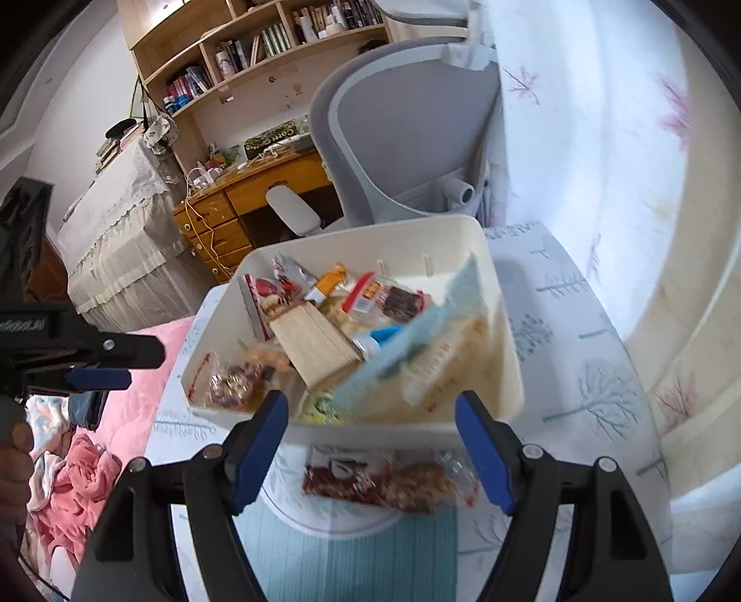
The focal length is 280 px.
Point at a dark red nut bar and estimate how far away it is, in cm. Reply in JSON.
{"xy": [385, 482], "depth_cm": 20.7}
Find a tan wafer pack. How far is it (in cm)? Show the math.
Position in the image: (315, 343)
Edges: (292, 363), (335, 327)
Apparent size = √((335 − 292)² + (363 − 327)²) = 56 px
Actual size ≈ 5.5 cm
Distance = focal length × actual size / apparent size = 280 × 5.5 / 56 = 27.5 cm
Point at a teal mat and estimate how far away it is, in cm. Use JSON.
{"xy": [348, 551], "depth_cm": 18.4}
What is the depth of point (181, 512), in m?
0.23
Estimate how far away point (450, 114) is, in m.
0.44
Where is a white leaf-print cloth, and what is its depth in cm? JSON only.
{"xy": [579, 348], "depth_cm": 25.1}
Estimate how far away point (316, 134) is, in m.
0.34
